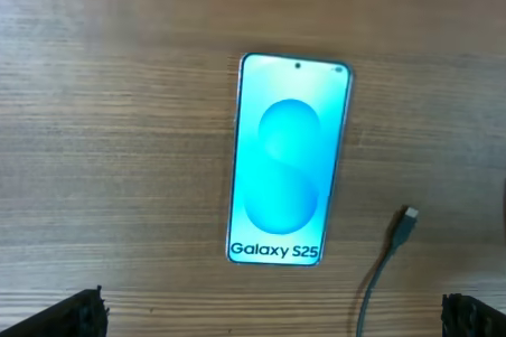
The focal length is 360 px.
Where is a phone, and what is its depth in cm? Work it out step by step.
Position in the image: (294, 89)
Opposite edges: (281, 263), (297, 58)
Apparent size = sqrt((297 - 281)^2 + (263 - 58)^2) = 206 px
Real size: about 14.3 cm
Depth = focal length * real size / apparent size = 360 * 14.3 / 206 = 25.0 cm
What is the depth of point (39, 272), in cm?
25.5
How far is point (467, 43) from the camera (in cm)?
24.1
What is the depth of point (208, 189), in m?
0.251
